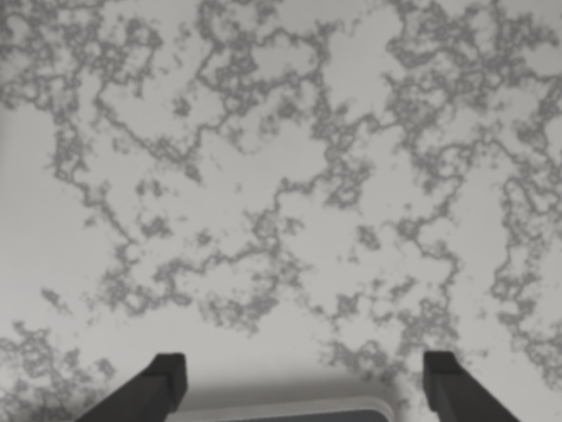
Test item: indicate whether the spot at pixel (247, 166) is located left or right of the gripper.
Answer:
Left
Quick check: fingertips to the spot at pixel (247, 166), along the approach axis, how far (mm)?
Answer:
49 mm
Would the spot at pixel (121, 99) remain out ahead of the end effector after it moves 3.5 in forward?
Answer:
Nope
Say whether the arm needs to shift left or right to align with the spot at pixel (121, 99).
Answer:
Left
